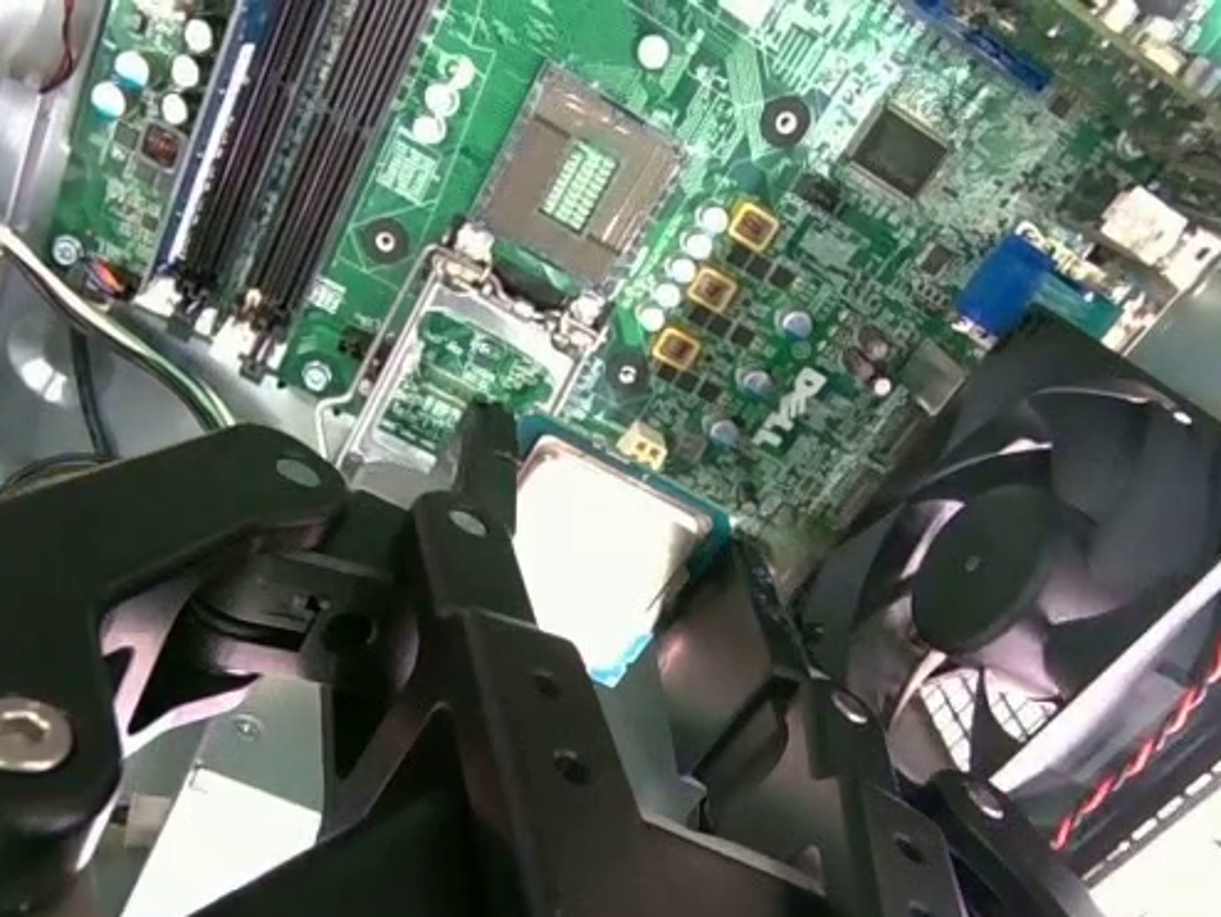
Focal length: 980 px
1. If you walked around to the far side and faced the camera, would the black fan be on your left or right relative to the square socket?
left
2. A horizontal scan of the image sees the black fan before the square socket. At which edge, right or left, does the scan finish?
left
